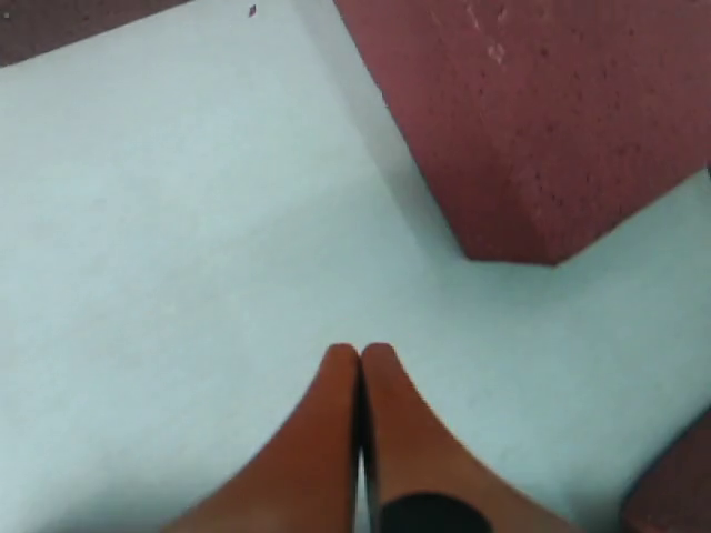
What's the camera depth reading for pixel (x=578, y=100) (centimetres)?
~15.9 cm
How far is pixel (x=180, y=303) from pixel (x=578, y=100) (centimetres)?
~13.5 cm
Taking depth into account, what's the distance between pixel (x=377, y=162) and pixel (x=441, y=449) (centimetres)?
~13.4 cm
